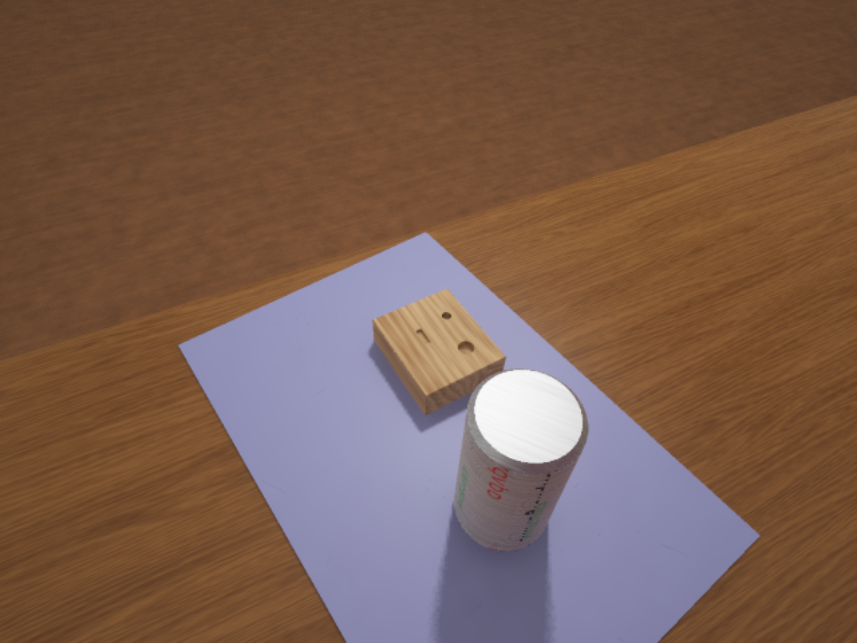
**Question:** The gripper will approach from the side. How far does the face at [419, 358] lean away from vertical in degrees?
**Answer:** Approx. 90 degrees.

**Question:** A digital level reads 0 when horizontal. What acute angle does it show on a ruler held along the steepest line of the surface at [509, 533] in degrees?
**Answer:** Approx. 90 degrees.

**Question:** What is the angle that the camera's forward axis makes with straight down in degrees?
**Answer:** Approx. 41 degrees.

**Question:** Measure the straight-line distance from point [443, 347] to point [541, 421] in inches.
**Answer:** Approx. 6 inches.

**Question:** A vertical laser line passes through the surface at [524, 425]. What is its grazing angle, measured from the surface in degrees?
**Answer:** Approx. 90 degrees.

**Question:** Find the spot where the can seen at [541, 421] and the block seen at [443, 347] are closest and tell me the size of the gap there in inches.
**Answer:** Approx. 2 inches.

